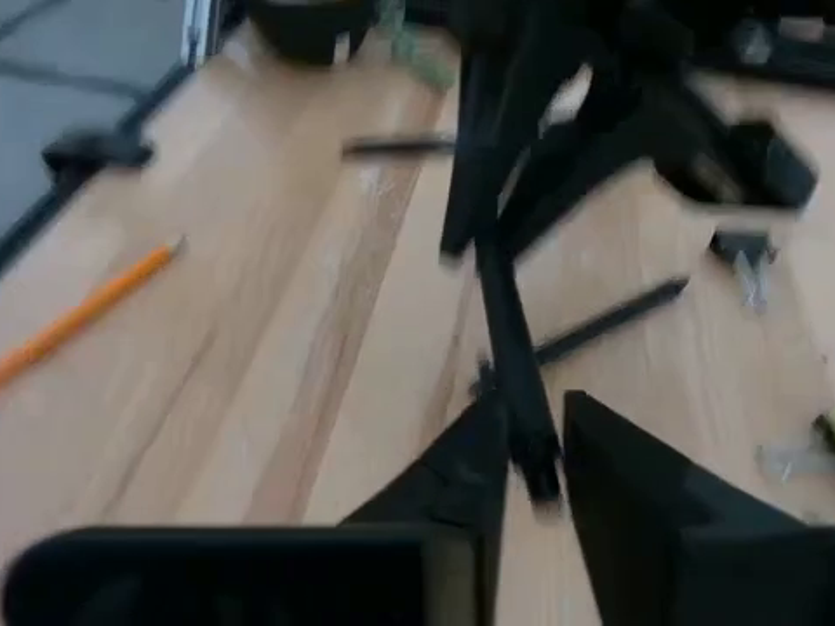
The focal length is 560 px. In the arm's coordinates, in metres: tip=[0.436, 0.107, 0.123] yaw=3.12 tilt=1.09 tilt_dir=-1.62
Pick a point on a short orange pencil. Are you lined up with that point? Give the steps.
Short orange pencil: pixel (124, 284)
Going straight down, the gripper lands at: (483, 602)
Offset right in the image ≈ -0.180 m
Offset up in the image ≈ 0.137 m
Image right, in the arm's axes = (cos(yaw), sin(yaw)) = (cos(3.12), sin(3.12)) = (-1.000, 0.022)
Image up, in the arm's axes = (-sin(yaw), cos(yaw)) = (-0.022, -1.000)
Move = offset right × image right + offset up × image up = -0.180 × (-1.000, 0.022) + 0.137 × (-0.022, -1.000) = (0.177, -0.141) m
Target = tip + move = (0.436, 0.107) + (0.177, -0.141) = (0.613, -0.034) m
Distance to move = √(0.177² + (-0.141)²) = 0.226 m
Lined up (within 0.02 m)? 0.226 ≥ 0.02, so no
